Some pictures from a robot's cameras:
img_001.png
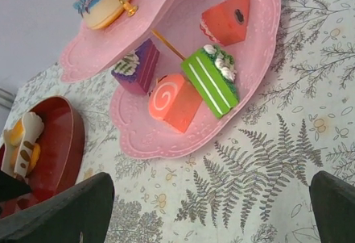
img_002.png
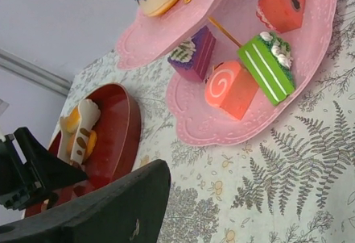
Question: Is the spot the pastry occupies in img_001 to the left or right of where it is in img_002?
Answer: left

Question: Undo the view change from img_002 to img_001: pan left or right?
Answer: left

